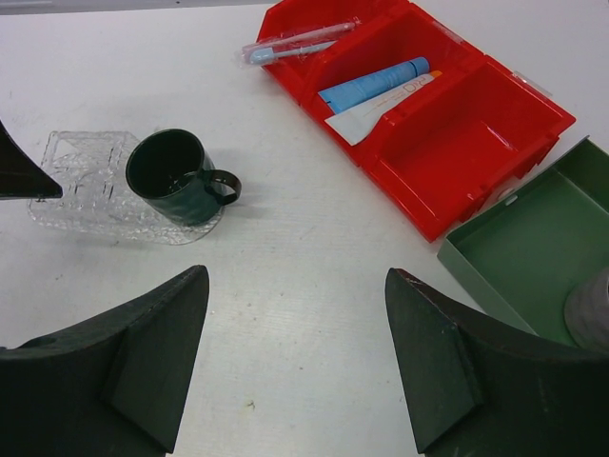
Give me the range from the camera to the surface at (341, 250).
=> ~425 mm
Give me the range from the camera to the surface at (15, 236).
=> ~495 mm
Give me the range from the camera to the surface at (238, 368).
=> ~391 mm
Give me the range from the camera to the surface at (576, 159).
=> ~399 mm
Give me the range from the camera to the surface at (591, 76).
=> ~472 mm
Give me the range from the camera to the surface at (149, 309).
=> ~95 mm
